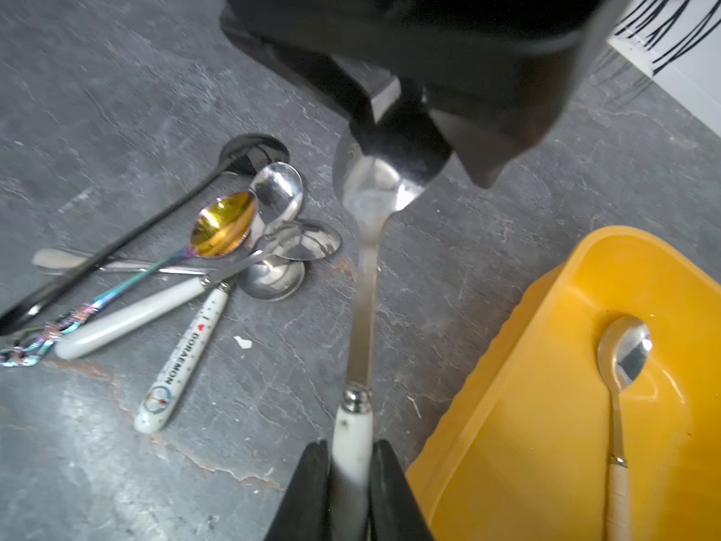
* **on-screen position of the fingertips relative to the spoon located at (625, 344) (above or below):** below
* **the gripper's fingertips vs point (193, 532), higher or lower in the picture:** higher
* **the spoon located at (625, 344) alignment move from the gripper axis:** right 0.192 m; down 0.048 m
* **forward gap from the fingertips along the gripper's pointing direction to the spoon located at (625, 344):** 0.114 m
